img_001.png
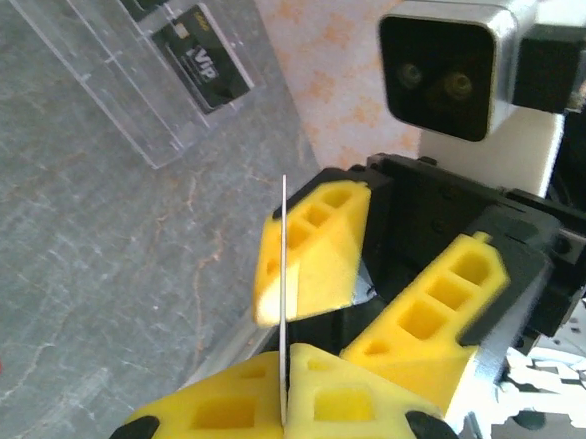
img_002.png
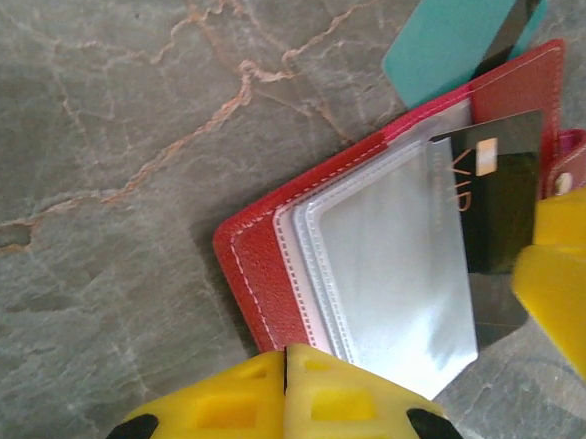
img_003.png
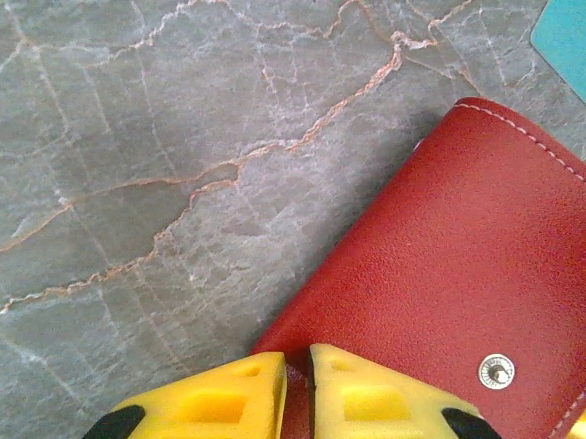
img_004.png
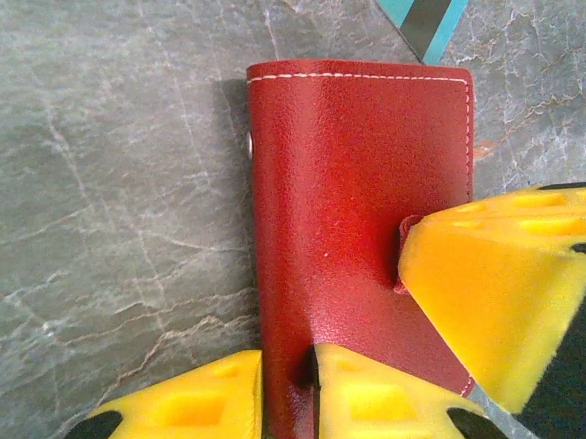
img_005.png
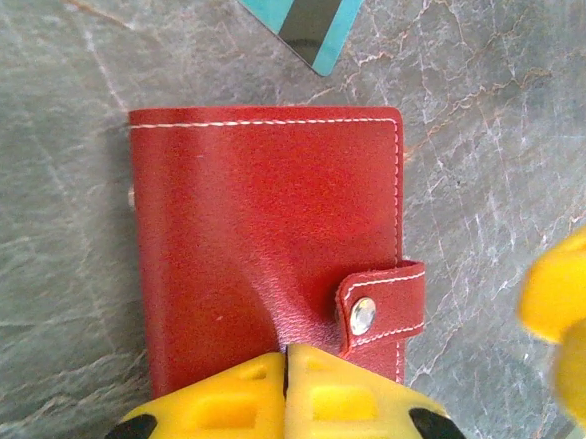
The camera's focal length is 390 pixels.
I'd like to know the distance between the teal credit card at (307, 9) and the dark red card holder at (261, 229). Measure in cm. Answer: 5.9cm
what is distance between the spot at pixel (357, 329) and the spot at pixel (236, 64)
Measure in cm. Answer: 7.0cm
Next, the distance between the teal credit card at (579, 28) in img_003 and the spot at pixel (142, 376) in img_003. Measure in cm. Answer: 16.2cm
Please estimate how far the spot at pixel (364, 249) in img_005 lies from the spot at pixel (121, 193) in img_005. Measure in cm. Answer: 6.0cm
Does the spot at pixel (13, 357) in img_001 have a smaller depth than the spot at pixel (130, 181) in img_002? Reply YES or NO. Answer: NO
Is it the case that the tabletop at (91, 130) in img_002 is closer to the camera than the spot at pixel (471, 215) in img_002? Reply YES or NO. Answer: YES
